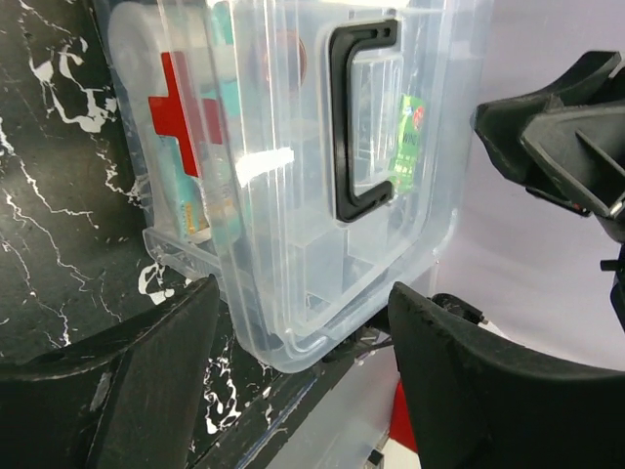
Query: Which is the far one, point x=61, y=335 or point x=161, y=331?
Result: point x=61, y=335
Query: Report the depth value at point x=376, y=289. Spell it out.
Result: two hundred forty-nine millimetres
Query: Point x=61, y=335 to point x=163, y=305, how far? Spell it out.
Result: one hundred fifty-nine millimetres
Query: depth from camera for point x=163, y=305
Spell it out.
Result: one hundred eight millimetres
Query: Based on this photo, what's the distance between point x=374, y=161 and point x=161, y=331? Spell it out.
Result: one hundred forty millimetres
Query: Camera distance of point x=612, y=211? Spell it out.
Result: two hundred twenty-six millimetres
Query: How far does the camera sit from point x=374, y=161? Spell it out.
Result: one hundred ninety-six millimetres
